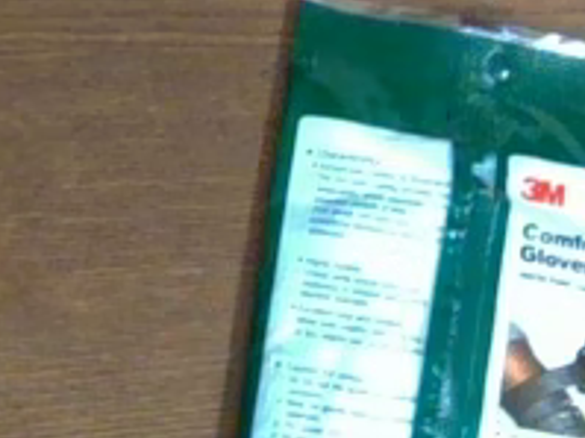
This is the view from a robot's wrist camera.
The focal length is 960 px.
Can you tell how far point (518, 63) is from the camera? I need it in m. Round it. 0.34 meters
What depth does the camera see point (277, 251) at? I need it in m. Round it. 0.32 meters
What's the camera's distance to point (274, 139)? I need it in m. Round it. 0.33 meters
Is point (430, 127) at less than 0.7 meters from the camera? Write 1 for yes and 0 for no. 1
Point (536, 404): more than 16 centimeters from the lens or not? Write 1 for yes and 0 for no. 1
